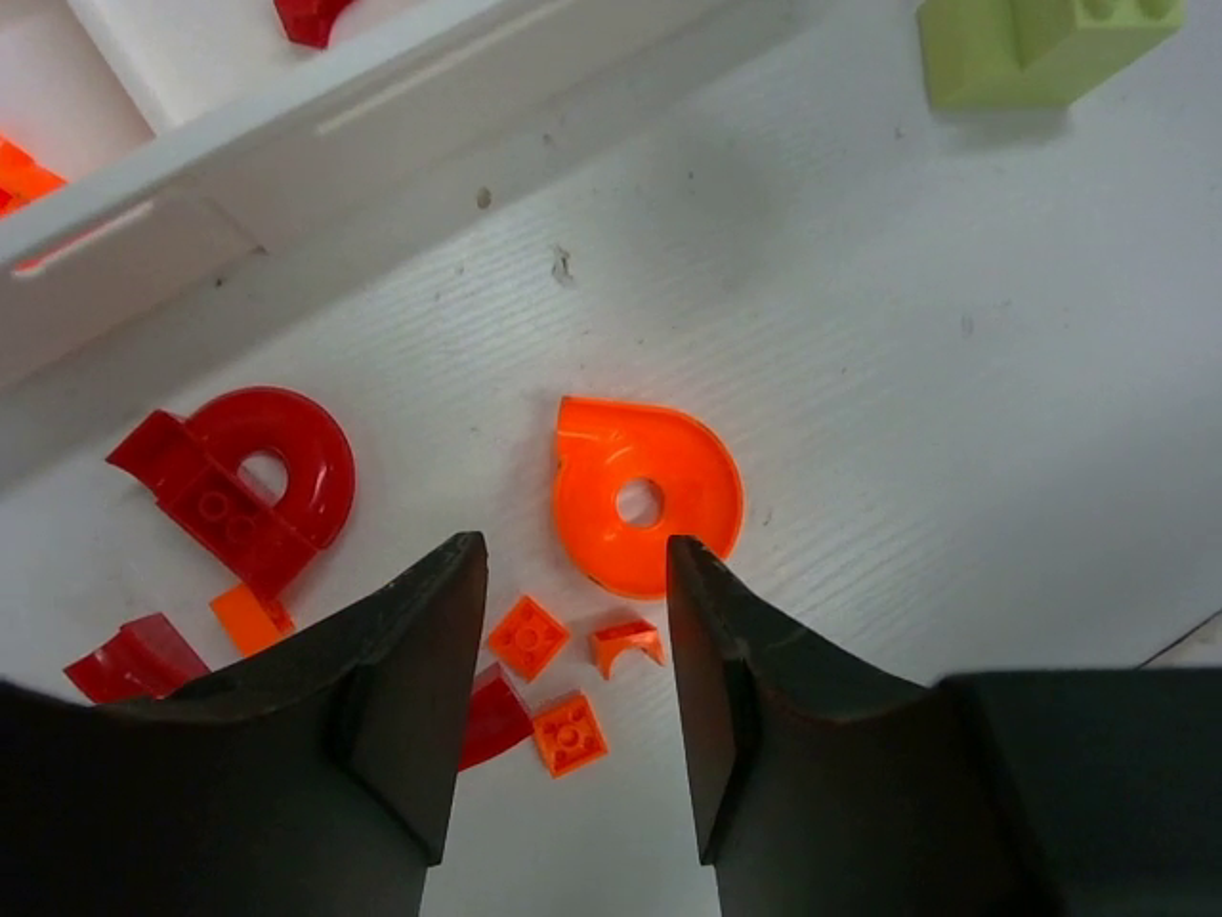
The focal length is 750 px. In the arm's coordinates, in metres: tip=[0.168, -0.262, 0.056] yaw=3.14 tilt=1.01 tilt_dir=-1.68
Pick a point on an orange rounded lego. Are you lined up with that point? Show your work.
Orange rounded lego: pixel (613, 444)
Where the gripper would land if lowered vertically: (570, 551)
Error right in the picture ≈ 0.011 m
Error up in the picture ≈ 0.026 m
Picture right, in the arm's axes = (cos(yaw), sin(yaw)) = (cos(3.14), sin(3.14)) = (-1.000, 0.002)
Picture up, in the arm's axes = (-sin(yaw), cos(yaw)) = (-0.002, -1.000)
Move = error right × picture right + error up × picture up = 0.011 × (-1.000, 0.002) + 0.026 × (-0.002, -1.000) = (-0.011, -0.026) m
New position = tip + move = (0.168, -0.262) + (-0.011, -0.026) = (0.157, -0.288) m
Distance to move = √((-0.011)² + (-0.026)²) = 0.028 m
Lined up (within 0.02 m)? 0.028 ≥ 0.02, so no
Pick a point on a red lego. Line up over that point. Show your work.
Red lego: pixel (188, 459)
Where the gripper would land if lowered vertically: (570, 551)
Error right in the picture ≈ -0.087 m
Error up in the picture ≈ 0.022 m
Picture right, in the arm's axes = (cos(yaw), sin(yaw)) = (cos(3.14), sin(3.14)) = (-1.000, 0.002)
Picture up, in the arm's axes = (-sin(yaw), cos(yaw)) = (-0.002, -1.000)
Move = error right × picture right + error up × picture up = -0.087 × (-1.000, 0.002) + 0.022 × (-0.002, -1.000) = (0.087, -0.022) m
New position = tip + move = (0.168, -0.262) + (0.087, -0.022) = (0.255, -0.284) m
Distance to move = √(0.087² + (-0.022)²) = 0.090 m
Lined up before moving (within 0.02 m)? 0.090 ≥ 0.02, so no
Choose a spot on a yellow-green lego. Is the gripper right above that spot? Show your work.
Yellow-green lego: pixel (995, 52)
Where the gripper would land if lowered vertically: (570, 551)
Error right in the picture ≈ 0.120 m
Error up in the picture ≈ 0.138 m
Picture right, in the arm's axes = (cos(yaw), sin(yaw)) = (cos(3.14), sin(3.14)) = (-1.000, 0.002)
Picture up, in the arm's axes = (-sin(yaw), cos(yaw)) = (-0.002, -1.000)
Move = error right × picture right + error up × picture up = 0.120 × (-1.000, 0.002) + 0.138 × (-0.002, -1.000) = (-0.120, -0.138) m
New position = tip + move = (0.168, -0.262) + (-0.120, -0.138) = (0.048, -0.400) m
Distance to move = √((-0.120)² + (-0.138)²) = 0.183 m
Lined up (within 0.02 m)? 0.183 ≥ 0.02, so no
